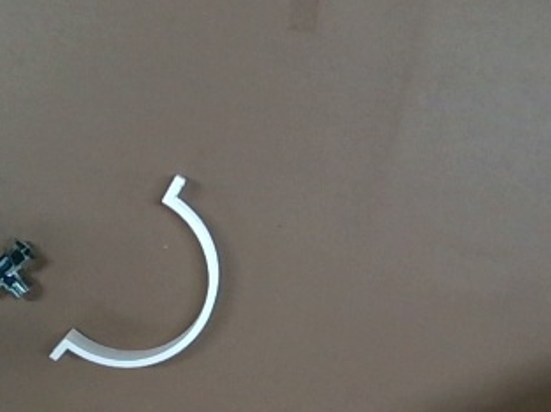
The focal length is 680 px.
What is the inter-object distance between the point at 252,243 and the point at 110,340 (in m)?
0.15

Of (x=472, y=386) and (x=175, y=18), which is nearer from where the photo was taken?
(x=175, y=18)

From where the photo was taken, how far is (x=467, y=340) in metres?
0.61

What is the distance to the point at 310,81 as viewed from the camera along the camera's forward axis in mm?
585

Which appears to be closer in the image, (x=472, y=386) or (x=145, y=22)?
(x=145, y=22)

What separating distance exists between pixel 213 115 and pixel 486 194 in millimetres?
242

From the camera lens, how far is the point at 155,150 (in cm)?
58.5

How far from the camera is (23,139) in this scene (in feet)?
1.90

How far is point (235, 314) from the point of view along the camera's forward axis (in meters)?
0.60

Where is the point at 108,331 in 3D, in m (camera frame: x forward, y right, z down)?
(0.596, -0.150, 0.112)

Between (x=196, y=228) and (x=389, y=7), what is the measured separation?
239 millimetres

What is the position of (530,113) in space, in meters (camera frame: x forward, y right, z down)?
(0.593, 0.213, -0.075)

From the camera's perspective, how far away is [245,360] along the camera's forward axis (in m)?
0.60

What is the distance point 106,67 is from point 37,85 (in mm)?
59

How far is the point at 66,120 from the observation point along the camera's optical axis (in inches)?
22.85

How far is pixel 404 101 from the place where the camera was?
58.9 cm

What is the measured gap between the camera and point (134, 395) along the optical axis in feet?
1.98

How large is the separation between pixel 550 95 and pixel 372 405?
0.31 meters

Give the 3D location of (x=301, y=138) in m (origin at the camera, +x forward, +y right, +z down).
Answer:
(0.588, 0.022, -0.055)

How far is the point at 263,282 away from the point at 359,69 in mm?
196
